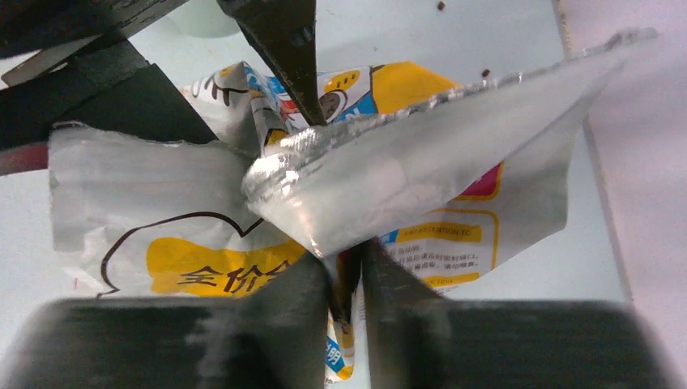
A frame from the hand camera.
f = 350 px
(1) Depth of the table at pixel 454,32 from the viewer?
Solution: about 39.7 centimetres
(2) From where this photo was taken, how far away is the spot at pixel 200,68?
Solution: about 32.9 centimetres
(3) Is the spot at pixel 117,94 less than 17 centimetres from the camera? (yes/no)
Solution: yes
